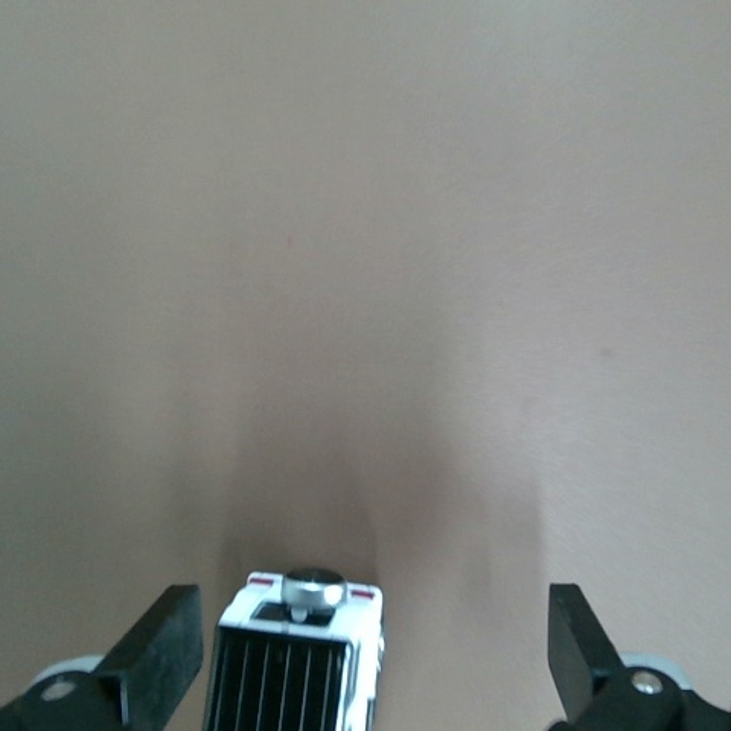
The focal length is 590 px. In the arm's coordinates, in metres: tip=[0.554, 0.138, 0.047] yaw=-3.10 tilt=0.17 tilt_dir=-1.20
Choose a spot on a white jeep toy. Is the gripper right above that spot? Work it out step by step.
White jeep toy: at (297, 654)
Spot straight below the gripper: (394, 550)
Gap right in the picture: about -0.024 m
Gap up in the picture: about -0.018 m
Picture right, in the arm's axes = (cos(yaw), sin(yaw)) = (cos(-3.10), sin(-3.10)) = (-0.999, -0.042)
Picture up, in the arm's axes = (-sin(yaw), cos(yaw)) = (0.042, -0.999)
Move = gap right * picture right + gap up * picture up = -0.024 * (-0.999, -0.042) + (-0.018) * (0.042, -0.999) = (0.023, 0.019) m
New position = tip + move = (0.554, 0.138) + (0.023, 0.019) = (0.577, 0.157) m
Length of the move = sqrt(0.023^2 + 0.019^2) = 0.030 m
Lined up (within 0.02 m)? 0.030 >= 0.02, so no
